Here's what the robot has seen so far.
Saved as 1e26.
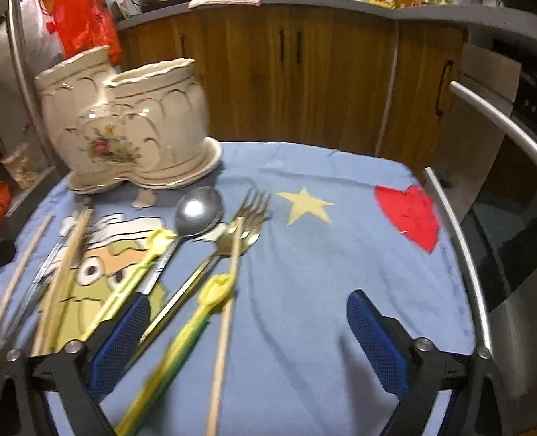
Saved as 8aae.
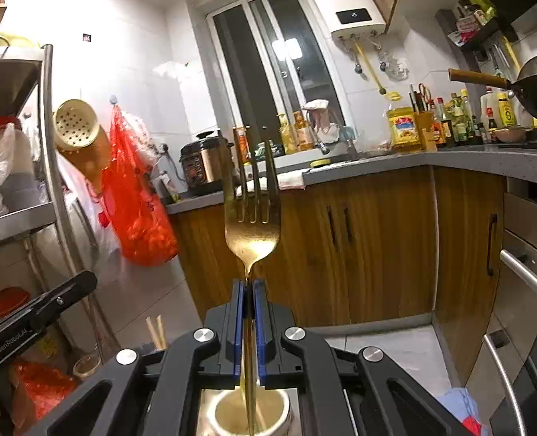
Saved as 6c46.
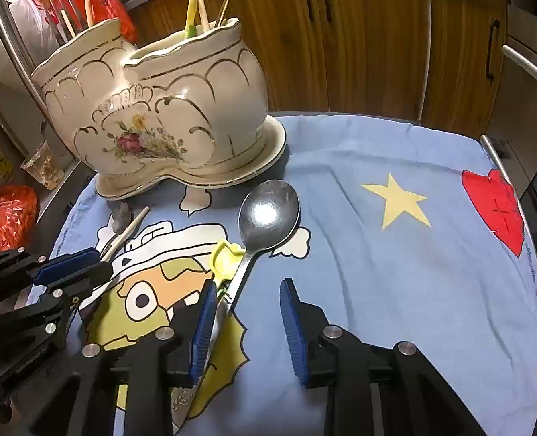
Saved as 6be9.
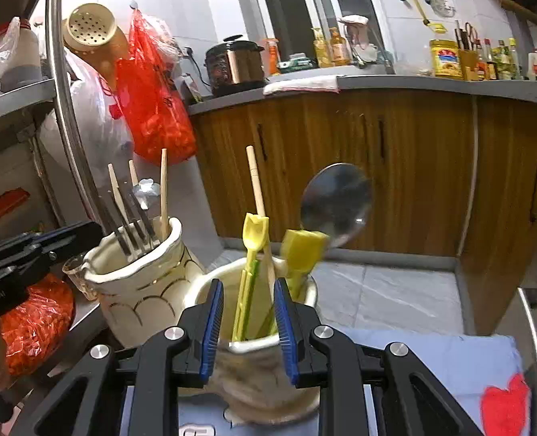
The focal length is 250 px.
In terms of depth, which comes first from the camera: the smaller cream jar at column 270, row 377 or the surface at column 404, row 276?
smaller cream jar at column 270, row 377
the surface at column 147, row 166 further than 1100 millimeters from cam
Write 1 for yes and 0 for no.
0
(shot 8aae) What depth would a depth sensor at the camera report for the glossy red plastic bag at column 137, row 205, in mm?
839
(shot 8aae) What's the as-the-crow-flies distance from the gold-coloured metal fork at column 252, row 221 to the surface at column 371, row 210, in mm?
854
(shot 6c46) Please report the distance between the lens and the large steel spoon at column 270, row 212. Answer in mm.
157
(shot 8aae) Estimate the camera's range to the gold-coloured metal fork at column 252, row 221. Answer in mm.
131
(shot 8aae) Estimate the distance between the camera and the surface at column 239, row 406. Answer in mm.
207
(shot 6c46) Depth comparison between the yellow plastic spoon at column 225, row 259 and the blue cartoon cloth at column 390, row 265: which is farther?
yellow plastic spoon
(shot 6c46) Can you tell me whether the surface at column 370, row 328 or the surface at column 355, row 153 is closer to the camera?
surface at column 370, row 328
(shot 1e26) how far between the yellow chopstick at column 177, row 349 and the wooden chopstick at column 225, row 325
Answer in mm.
32
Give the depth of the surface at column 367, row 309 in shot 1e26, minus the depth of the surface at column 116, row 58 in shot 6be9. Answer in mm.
-557
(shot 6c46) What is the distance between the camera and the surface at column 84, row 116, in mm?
122
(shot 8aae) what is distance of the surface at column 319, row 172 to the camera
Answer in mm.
883
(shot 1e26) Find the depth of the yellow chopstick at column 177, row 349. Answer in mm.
118
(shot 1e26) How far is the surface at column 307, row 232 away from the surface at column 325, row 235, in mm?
15
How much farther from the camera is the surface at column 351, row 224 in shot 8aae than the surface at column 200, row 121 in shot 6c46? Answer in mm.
790
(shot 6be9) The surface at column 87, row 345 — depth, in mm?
340
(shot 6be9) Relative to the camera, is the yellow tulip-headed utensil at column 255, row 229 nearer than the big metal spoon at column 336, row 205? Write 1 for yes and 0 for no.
0
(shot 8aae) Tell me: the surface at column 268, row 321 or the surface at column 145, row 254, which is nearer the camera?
surface at column 268, row 321
